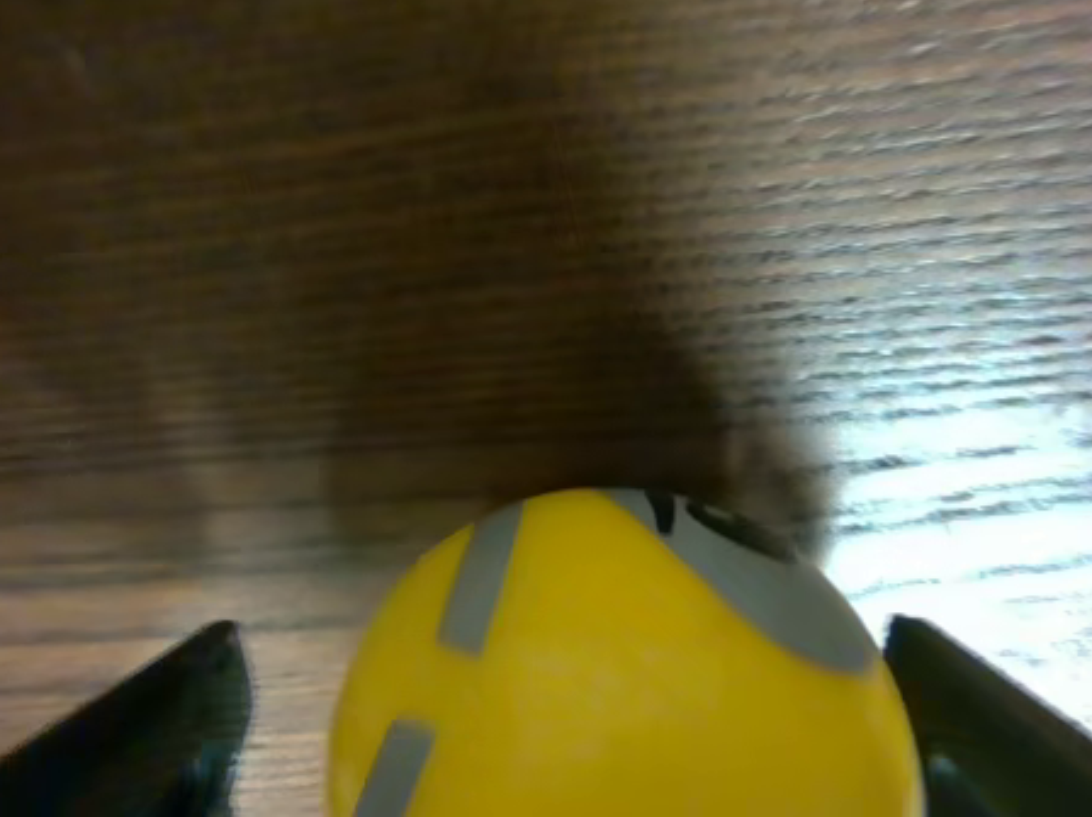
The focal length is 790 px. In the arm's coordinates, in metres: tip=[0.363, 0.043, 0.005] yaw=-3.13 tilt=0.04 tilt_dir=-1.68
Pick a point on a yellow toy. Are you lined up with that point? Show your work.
Yellow toy: pixel (614, 667)
Where the gripper would land: (543, 590)
Error right in the image ≈ 0.006 m
Error up in the image ≈ 0.023 m, ignoring height (the point only appears below the landing spot because of the viewpoint)
Image right, in the arm's axes = (cos(yaw), sin(yaw)) = (cos(-3.13), sin(-3.13)) = (-1.000, -0.012)
Image up, in the arm's axes = (-sin(yaw), cos(yaw)) = (0.012, -1.000)
Move = error right * image right + error up * image up = 0.006 * (-1.000, -0.012) + 0.023 * (0.012, -1.000) = (-0.006, -0.023) m
Goal = tip + move = (0.363, 0.043) + (-0.006, -0.023) = (0.357, 0.020) m
Distance to move = sqrt((-0.006)^2 + (-0.023)^2) = 0.024 m
Lined up (within 0.02 m)? 0.024 >= 0.02, so no
